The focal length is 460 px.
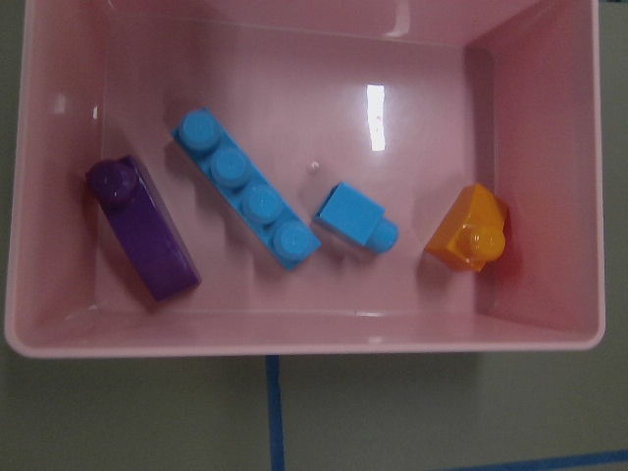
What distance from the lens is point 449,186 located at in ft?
1.183

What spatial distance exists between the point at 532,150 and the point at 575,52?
6.9 cm

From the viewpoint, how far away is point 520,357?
367mm

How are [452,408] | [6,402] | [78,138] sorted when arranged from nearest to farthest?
[78,138] < [6,402] < [452,408]

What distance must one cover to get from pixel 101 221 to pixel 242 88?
139mm

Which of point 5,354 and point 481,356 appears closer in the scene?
point 5,354

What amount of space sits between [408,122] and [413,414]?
227mm

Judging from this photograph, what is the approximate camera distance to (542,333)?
0.949 feet

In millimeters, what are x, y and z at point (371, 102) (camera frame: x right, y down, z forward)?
(44, -105, 354)

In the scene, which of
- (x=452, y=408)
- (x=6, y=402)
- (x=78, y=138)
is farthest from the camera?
(x=452, y=408)

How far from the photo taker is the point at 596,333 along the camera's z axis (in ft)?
0.889

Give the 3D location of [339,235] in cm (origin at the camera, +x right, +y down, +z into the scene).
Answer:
(1.8, -0.2, 34.1)

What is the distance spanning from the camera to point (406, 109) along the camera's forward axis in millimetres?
358

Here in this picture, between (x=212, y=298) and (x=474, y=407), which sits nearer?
(x=212, y=298)

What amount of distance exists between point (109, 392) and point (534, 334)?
28.4 cm

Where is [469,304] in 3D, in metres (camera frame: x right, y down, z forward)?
(0.122, 0.053, 0.360)

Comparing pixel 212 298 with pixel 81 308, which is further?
pixel 212 298

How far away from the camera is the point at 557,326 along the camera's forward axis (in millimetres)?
300

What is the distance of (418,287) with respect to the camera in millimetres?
354

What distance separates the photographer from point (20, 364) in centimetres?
30.7

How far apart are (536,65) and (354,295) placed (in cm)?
21.3

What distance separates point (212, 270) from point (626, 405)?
14.15 inches

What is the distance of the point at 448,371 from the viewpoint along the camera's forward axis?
1.169ft
